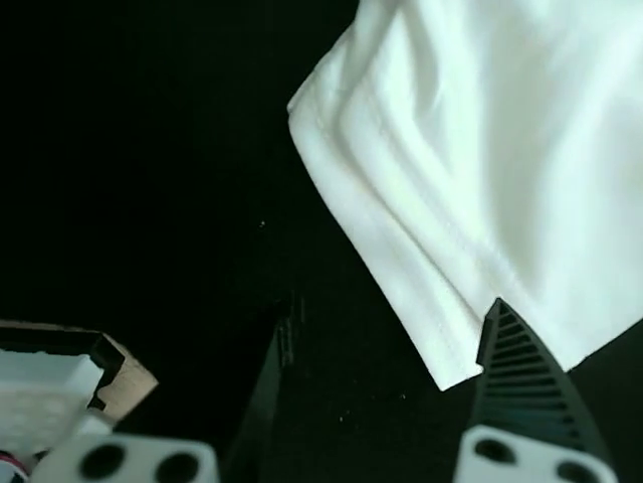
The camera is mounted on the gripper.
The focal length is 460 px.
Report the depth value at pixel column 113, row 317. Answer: 17.3 centimetres
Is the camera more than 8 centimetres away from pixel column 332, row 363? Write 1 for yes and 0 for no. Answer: 1
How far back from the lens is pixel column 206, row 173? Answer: 14.4 centimetres
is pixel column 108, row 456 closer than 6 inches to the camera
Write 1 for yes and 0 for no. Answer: 1
